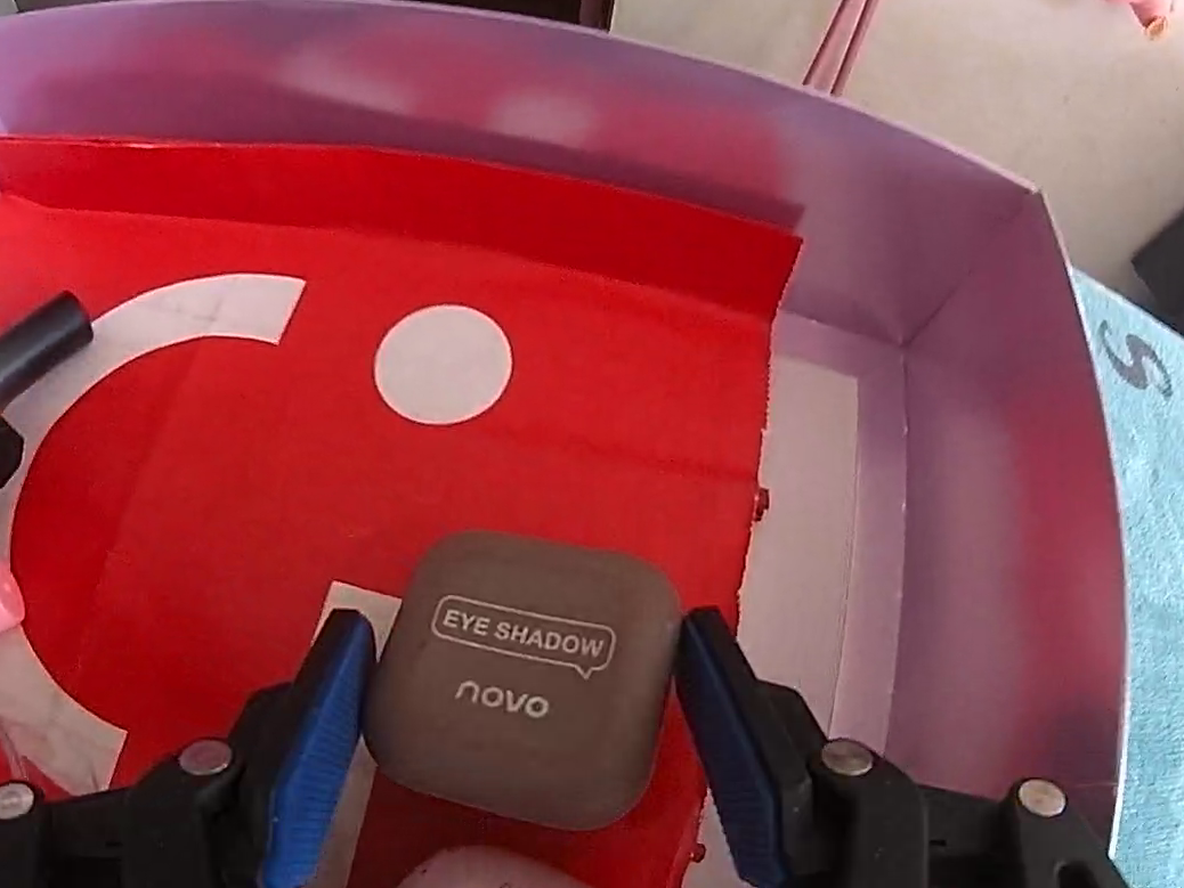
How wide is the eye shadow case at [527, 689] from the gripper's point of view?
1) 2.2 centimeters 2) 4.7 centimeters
2
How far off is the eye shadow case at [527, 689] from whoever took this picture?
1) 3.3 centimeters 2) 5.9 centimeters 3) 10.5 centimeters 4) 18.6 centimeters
3
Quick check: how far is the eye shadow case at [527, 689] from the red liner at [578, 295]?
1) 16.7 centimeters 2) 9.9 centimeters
2
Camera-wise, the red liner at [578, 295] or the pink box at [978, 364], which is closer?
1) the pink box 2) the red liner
1
